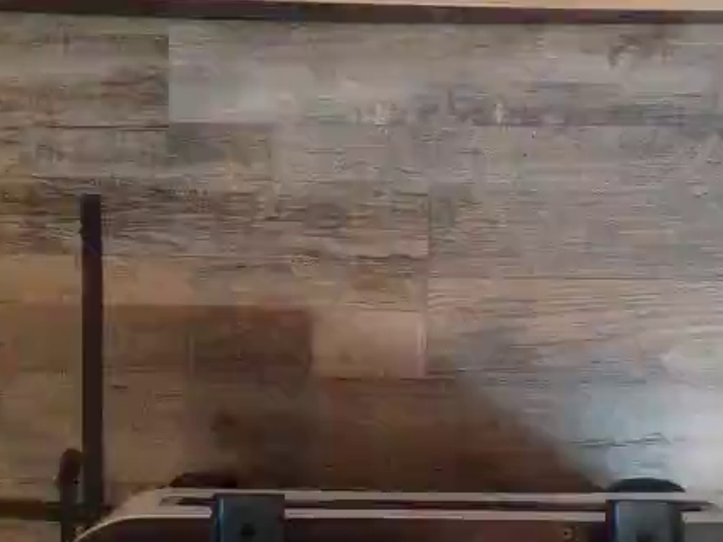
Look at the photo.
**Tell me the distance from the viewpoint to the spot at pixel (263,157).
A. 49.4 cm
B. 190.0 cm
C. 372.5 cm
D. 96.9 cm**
D

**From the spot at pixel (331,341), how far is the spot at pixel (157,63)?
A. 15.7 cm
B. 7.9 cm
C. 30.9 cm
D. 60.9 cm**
C

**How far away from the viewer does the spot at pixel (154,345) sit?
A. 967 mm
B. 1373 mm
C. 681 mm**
A

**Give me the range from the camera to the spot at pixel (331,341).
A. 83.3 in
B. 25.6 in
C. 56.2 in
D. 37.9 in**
D

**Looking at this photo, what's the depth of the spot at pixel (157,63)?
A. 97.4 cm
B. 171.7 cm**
A

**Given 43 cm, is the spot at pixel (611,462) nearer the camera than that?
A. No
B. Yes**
A

